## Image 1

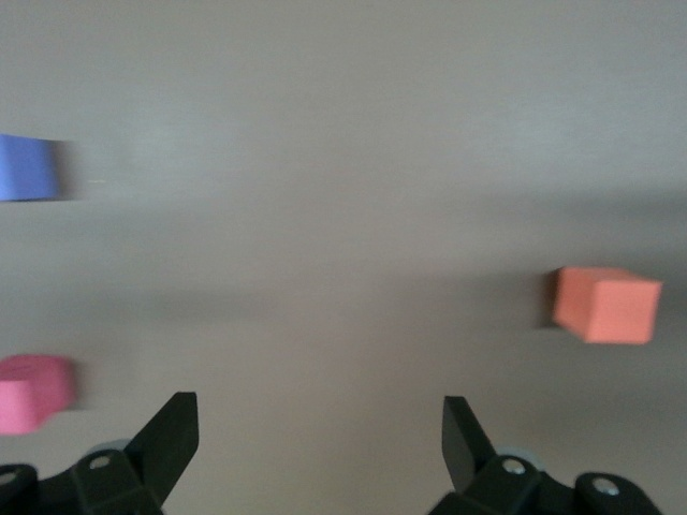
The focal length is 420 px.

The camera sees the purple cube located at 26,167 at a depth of 0.392 m.
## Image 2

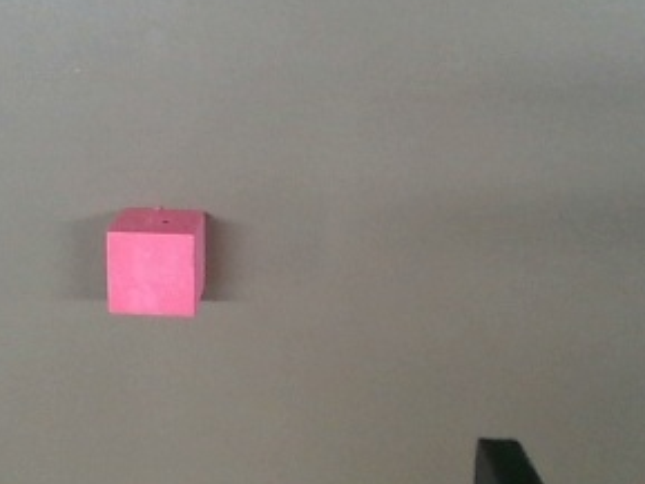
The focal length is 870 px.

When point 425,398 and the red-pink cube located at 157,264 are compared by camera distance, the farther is point 425,398.
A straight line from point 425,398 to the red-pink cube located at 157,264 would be 0.235 m long.
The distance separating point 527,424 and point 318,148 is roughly 0.268 m.
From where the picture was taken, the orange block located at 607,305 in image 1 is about 0.387 m away.
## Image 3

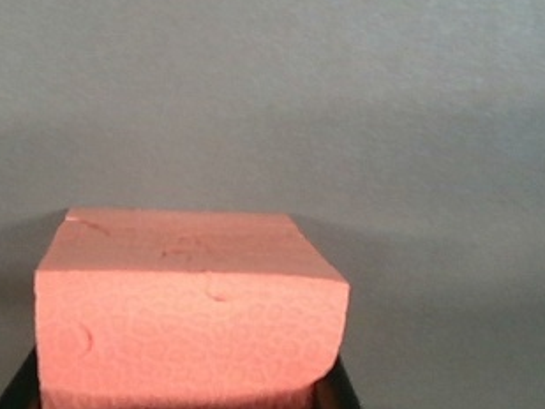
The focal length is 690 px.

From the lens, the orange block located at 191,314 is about 0.132 m away.
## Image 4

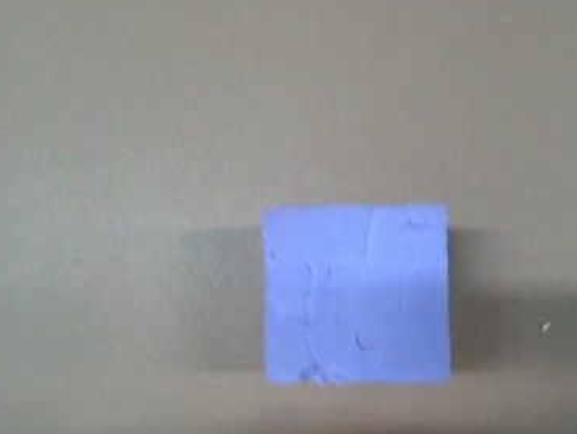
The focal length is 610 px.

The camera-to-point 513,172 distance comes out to 0.253 m.
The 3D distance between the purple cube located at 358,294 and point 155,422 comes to 0.118 m.
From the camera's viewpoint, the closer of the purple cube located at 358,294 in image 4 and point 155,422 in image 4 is the purple cube located at 358,294 in image 4.
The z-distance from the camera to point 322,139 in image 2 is 0.620 m.
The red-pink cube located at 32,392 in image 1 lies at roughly 0.422 m from the camera.
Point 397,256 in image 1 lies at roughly 0.440 m from the camera.
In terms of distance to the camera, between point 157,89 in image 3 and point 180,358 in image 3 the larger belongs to point 157,89 in image 3.
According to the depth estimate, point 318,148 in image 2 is 0.622 m from the camera.
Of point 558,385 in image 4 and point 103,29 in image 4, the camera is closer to point 558,385 in image 4.
